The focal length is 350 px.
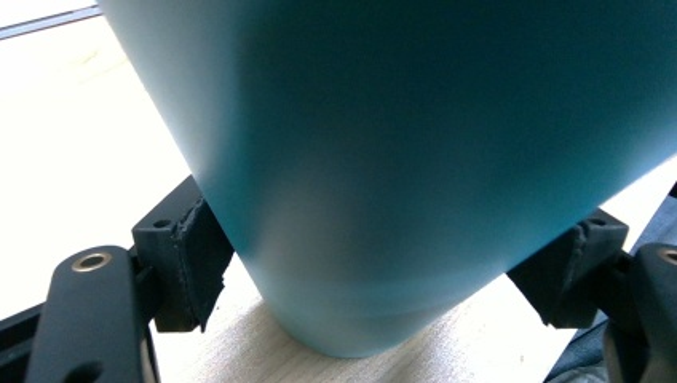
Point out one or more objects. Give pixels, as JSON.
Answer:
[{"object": "cup", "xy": [399, 160]}]

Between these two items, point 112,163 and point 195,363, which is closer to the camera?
point 195,363

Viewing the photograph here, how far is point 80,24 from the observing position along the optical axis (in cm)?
21.2

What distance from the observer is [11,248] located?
121 mm

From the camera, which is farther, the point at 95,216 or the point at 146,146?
the point at 146,146

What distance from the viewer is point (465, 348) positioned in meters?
0.112

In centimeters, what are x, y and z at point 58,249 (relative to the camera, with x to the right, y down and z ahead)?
(-10.0, 2.1, 12.2)

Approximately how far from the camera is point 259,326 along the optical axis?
0.364 ft

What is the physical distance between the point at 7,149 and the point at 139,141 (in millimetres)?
54

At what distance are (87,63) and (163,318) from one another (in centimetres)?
18.1

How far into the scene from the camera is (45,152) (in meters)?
0.149

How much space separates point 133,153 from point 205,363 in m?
0.098

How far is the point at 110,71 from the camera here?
187 mm

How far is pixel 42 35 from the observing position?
0.664 ft

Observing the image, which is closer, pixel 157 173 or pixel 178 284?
pixel 178 284

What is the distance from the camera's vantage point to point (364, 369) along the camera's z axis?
0.347 feet

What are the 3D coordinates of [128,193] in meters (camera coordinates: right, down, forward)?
(-0.085, 0.001, 0.139)

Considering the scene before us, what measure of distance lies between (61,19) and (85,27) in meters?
0.013
